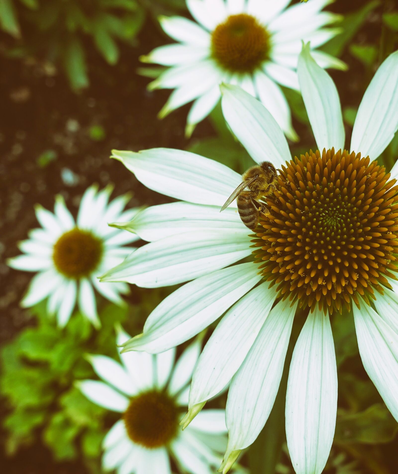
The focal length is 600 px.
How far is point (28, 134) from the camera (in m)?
0.376
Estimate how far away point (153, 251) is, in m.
0.157
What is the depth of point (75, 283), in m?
0.256
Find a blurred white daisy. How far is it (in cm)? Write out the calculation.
Location: (75, 255)
Endpoints: (47, 309), (112, 188)
Span in the image = √((112 - 47)² + (309 - 188)²) = 137 px
Real span ≈ 5.9 cm
Distance = focal length × real span / span in the image = 600 × 5.9 / 137 = 25.8 cm
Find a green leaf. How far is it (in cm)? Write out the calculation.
Location: (75, 65)
Endpoints: (71, 39), (79, 88)
Span in the image = √((79 - 71)² + (88 - 39)²) = 50 px
Real span ≈ 2.7 cm
Distance = focal length × real span / span in the image = 600 × 2.7 / 50 = 32.4 cm
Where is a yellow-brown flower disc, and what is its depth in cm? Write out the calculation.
Location: (240, 43)
Endpoints: (211, 46), (269, 40)
Span in the image = √((269 - 211)² + (46 - 40)²) = 58 px
Real span ≈ 2.1 cm
Distance = focal length × real span / span in the image = 600 × 2.1 / 58 = 21.7 cm
